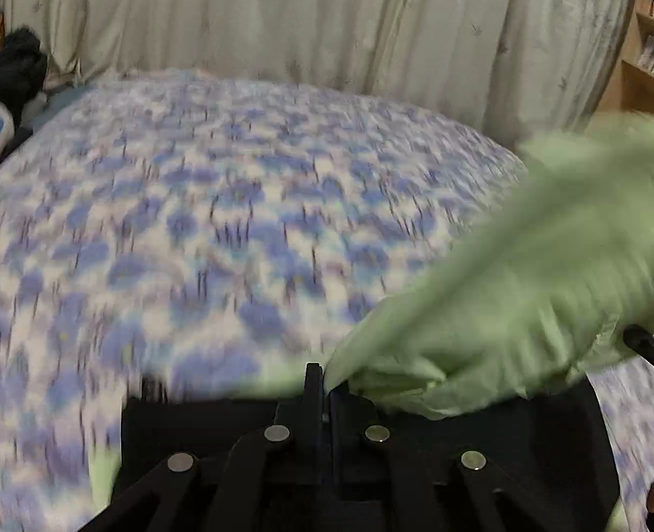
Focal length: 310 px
Operator: Can you tell how far the point at [157, 289] is from the camera?
Robot: 27.6 centimeters
Operator: Checking: how far is the point at [136, 106] from the point at [305, 314]?
Robot: 63.6 centimeters
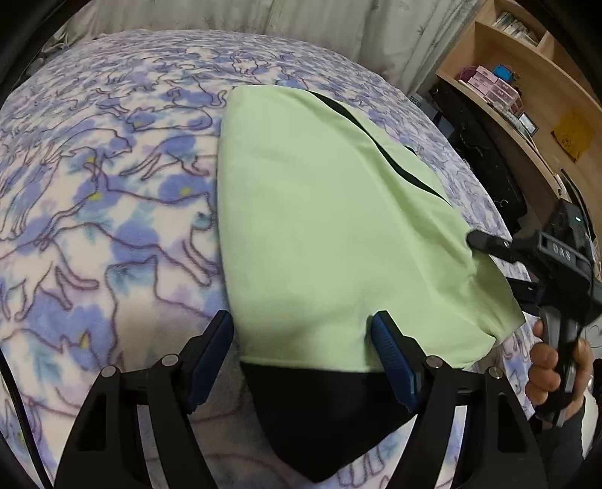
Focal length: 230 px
Operator: Can you tell how far the point at [225, 322] is from the camera?
Robot: 10.1 centimeters
Operator: Checking: how far is the point at [251, 272] from the point at [225, 322]?
Robot: 3.0 centimeters
